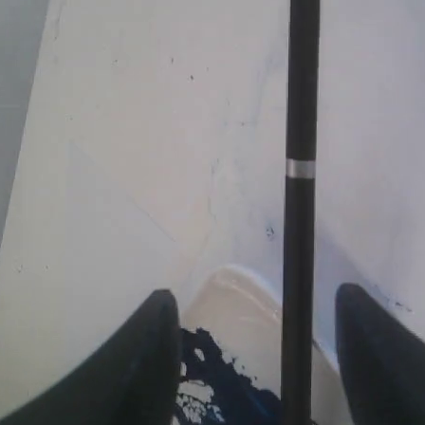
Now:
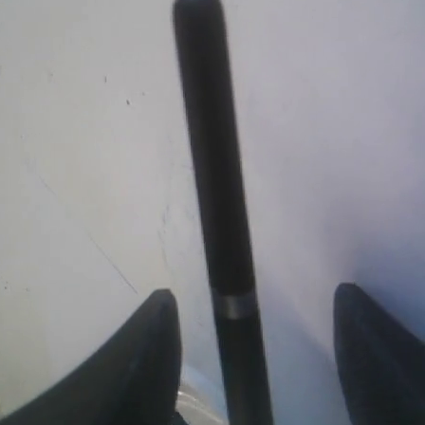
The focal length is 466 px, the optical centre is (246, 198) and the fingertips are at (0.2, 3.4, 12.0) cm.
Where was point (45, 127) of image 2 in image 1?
[97, 107]
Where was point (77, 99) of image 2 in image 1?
[138, 79]
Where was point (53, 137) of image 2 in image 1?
[105, 115]
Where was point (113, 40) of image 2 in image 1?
[184, 27]
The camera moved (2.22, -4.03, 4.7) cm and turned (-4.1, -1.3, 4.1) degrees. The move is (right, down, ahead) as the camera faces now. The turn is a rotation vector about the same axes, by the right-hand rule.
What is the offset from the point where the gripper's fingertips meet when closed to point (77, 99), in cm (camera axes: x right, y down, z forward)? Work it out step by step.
Match in image 1: (138, 79)
Lens distortion: small
Corrected for the turn = (138, 79) rotated by (4.1, 1.3, -4.1) degrees = (137, 51)
Parallax in x = 137 - 77 = 60 px
Pixels from centre = 137 - 246 = -109 px
Depth = (focal length * move right - pixels from centre * move ahead) / parallax = (466 * 2.22 - (-109) * 4.7) / 60 = (1034.52 - (-512.3)) / 60 = 1546.82 / 60 = 25.8 cm
Right of the camera = (x - centre x) * depth / focal length = (77 - 246) * 25.8 / 466 = -9.4 cm
Down from the camera = (y - centre y) * depth / focal length = (99 - 198) * 25.8 / 466 = -5.5 cm
Offset = (right, down, depth) - fingertips = (-9.4, -5.5, 25.8) - (0.2, 3.4, 12.0) = (-9.6, -8.9, 13.8) cm
Between the fingers? no
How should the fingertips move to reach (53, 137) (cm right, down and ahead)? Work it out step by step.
Match in image 1: (105, 115)
Lens distortion: small
Corrected for the turn = (105, 115) rotated by (4.1, 1.3, -4.1) degrees = (108, 91)
Parallax in x = 108 - 53 = 55 px
Pixels from centre = 108 - 246 = -138 px
Depth = (focal length * move right - pixels from centre * move ahead) / parallax = (466 * 2.22 - (-138) * 4.7) / 55 = (1034.52 - (-648.6)) / 55 = 1683.12 / 55 = 30.6 cm
Right of the camera = (x - centre x) * depth / focal length = (53 - 246) * 30.6 / 466 = -12.7 cm
Down from the camera = (y - centre y) * depth / focal length = (137 - 198) * 30.6 / 466 = -4.0 cm
Offset = (right, down, depth) - fingertips = (-12.7, -4.0, 30.6) - (0.2, 3.4, 12.0) = (-12.9, -7.4, 18.6) cm
Between the fingers? no
